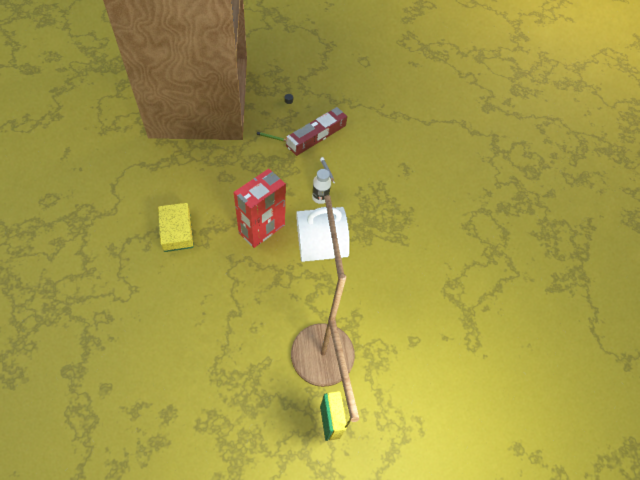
A straight line from the box at (316, 131) to the sponge at (175, 227) would be 45.5 cm long.
Seen from the camera, of the sponge at (175, 227) and the box at (316, 131) the further one is the box.
The range from the camera to the spot at pixel (477, 46) is 160.9 cm.
By my estimate, the mug at (320, 234) is 83.9 cm from the camera.
For the spot at pixel (528, 329) versus the spot at pixel (239, 62), the deeper object is the spot at pixel (239, 62).
The distance from the camera to the spot at pixel (142, 29) is 102.4 cm.
Checking the spot at pixel (243, 80) against the spot at pixel (186, 342), the one with less depth is the spot at pixel (186, 342).
The photo places the spot at pixel (160, 262) at a depth of 111.5 cm.
